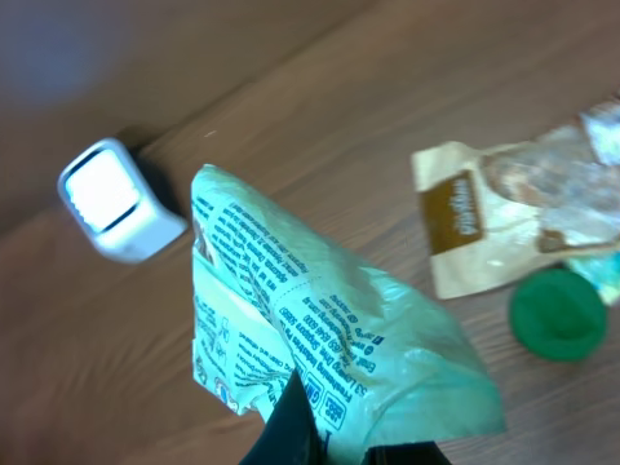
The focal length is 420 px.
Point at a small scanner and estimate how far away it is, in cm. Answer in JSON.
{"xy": [118, 200], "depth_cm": 47.9}
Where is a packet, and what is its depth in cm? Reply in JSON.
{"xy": [324, 322], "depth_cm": 8.1}
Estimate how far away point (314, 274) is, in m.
0.09
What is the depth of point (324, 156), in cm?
48.1
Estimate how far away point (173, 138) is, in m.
0.56
